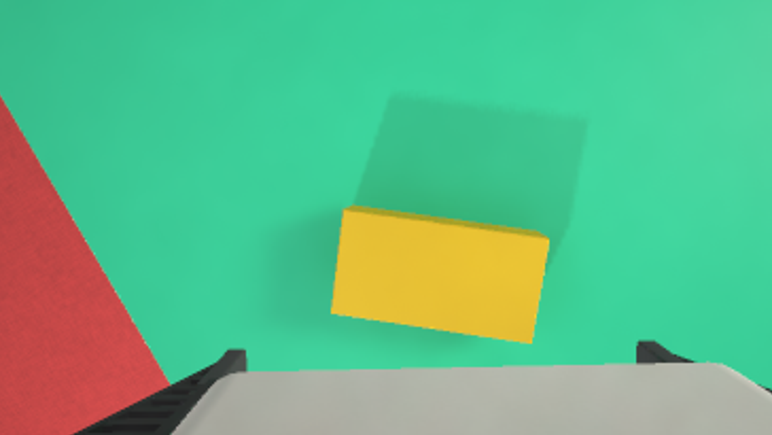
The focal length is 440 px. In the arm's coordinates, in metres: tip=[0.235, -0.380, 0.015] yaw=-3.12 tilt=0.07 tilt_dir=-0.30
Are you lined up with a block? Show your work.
Block: at (440, 272)
Going straight down, the gripper lands at: (437, 290)
Gap right in the picture: about 0.001 m
Gap up in the picture: about 0.008 m
Picture right, in the arm's axes = (cos(yaw), sin(yaw)) = (cos(-3.12), sin(-3.12)) = (-1.000, -0.022)
Picture up, in the arm's axes = (-sin(yaw), cos(yaw)) = (0.022, -1.000)
Move = gap right * picture right + gap up * picture up = 0.001 * (-1.000, -0.022) + 0.008 * (0.022, -1.000) = (-0.001, -0.008) m
Target = tip + move = (0.235, -0.380) + (-0.001, -0.008) = (0.234, -0.388) m
Length of the move = sqrt((-0.001)^2 + (-0.008)^2) = 0.008 m
Lined up (within 0.02 m)? 0.008 < 0.02, so yes
